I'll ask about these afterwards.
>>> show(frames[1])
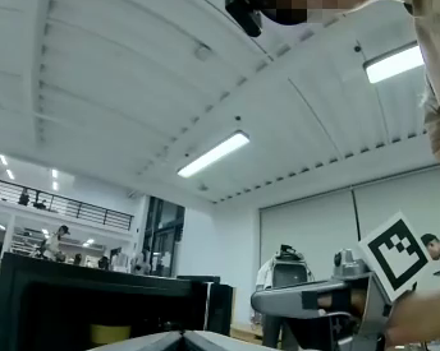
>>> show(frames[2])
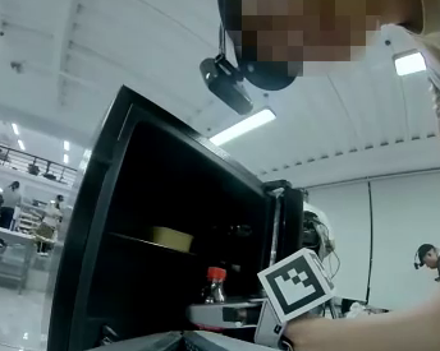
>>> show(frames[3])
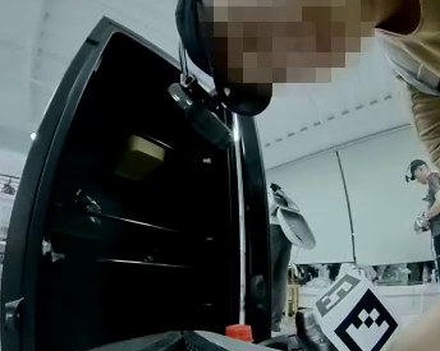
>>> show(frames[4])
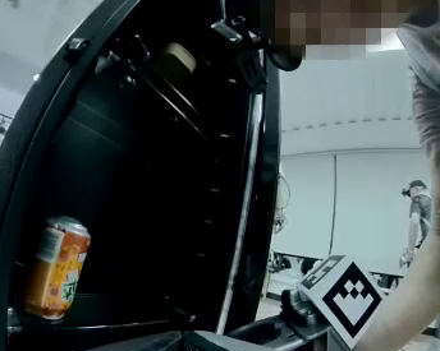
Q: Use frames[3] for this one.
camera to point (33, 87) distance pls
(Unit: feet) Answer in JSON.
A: {"estimate_ft": 7.5}
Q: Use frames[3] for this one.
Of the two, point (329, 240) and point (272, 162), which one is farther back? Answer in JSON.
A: {"estimate": "point (272, 162)"}
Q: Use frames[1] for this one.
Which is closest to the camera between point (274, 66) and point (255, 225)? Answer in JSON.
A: {"estimate": "point (274, 66)"}
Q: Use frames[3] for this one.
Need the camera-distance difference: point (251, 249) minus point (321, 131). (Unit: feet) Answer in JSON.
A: {"estimate_ft": -10.9}
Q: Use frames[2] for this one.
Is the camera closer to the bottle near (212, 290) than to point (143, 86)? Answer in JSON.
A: {"estimate": true}
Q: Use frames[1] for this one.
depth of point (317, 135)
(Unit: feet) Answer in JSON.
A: {"estimate_ft": 9.6}
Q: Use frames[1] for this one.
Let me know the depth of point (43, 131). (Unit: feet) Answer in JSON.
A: {"estimate_ft": 8.5}
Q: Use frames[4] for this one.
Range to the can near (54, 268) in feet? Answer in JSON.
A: {"estimate_ft": 0.4}
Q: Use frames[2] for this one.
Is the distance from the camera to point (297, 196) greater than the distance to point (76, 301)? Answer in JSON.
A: {"estimate": true}
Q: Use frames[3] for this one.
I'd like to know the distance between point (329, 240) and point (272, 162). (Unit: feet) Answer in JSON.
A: {"estimate_ft": 6.3}
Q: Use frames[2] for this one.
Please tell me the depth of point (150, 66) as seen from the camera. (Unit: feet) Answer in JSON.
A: {"estimate_ft": 8.2}
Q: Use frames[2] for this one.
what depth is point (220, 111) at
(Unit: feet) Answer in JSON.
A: {"estimate_ft": 10.4}
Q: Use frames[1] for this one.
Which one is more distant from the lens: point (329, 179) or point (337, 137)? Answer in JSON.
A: {"estimate": "point (329, 179)"}
